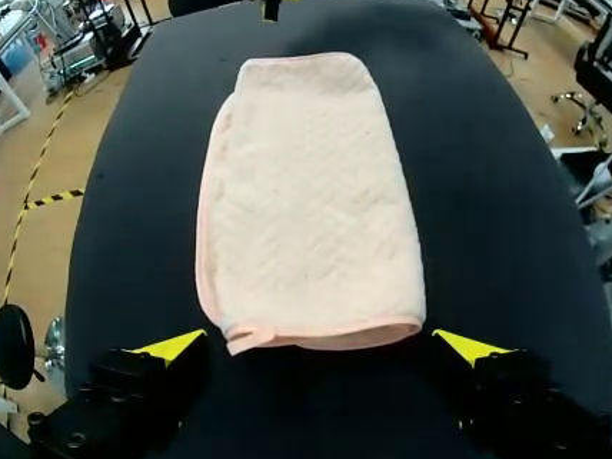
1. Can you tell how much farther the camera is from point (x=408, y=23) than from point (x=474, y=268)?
19.5 cm
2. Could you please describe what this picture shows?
A pale pink folded towel lies on a dark table between two yellow-tipped grippers, with chairs and equipment on the floor around it.
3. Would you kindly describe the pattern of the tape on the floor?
Yellow and black stripes
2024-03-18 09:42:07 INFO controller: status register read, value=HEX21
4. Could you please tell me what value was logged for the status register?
HEX21
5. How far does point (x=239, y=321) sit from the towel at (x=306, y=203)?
12.4 cm
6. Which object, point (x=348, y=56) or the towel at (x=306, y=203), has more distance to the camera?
Point (x=348, y=56)
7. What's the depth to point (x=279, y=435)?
21.7 cm
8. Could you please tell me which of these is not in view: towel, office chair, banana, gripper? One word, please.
Banana
